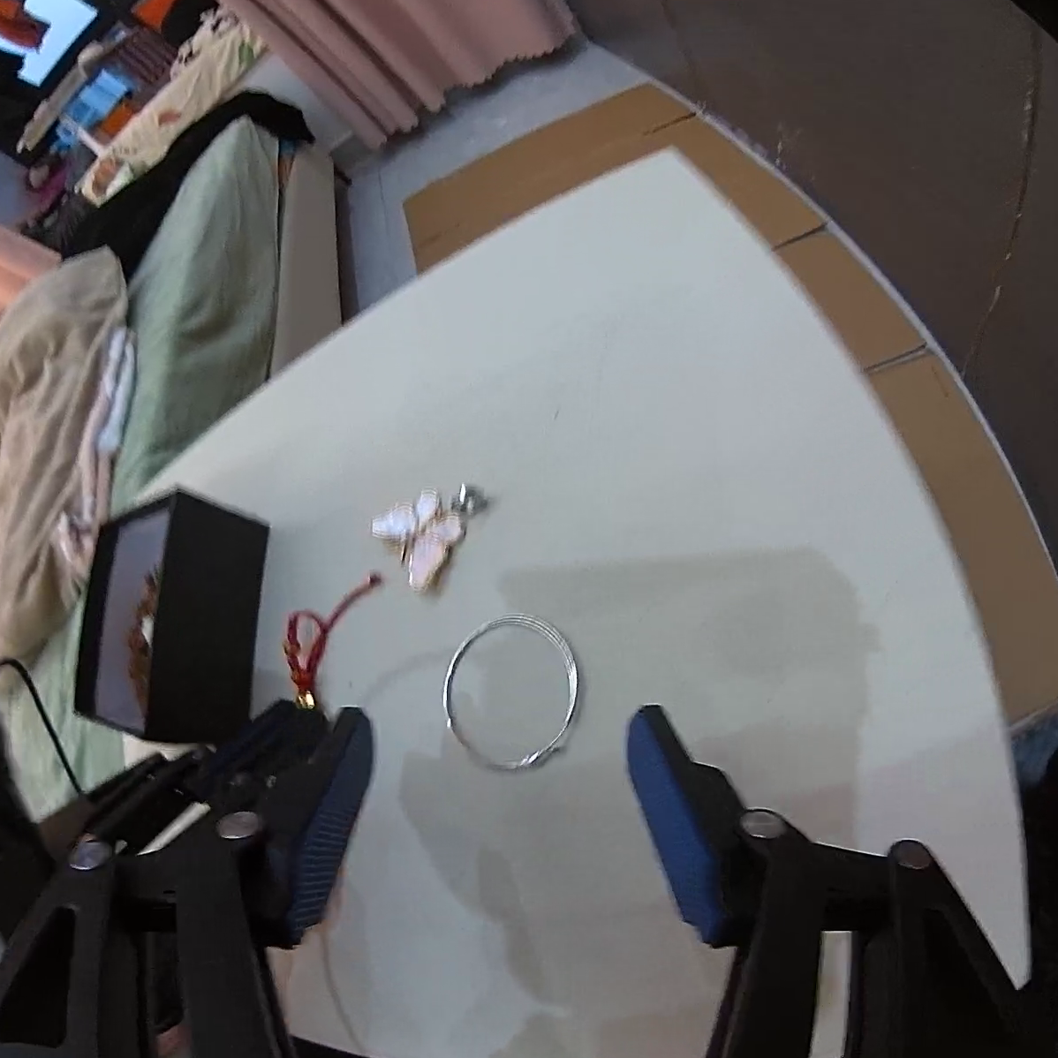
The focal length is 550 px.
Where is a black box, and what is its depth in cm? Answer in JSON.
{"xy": [206, 552], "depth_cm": 22.9}
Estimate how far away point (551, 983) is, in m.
0.14
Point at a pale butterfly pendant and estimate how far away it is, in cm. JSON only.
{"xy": [426, 532], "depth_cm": 21.1}
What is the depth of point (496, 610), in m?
0.19
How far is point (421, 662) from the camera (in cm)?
20.0
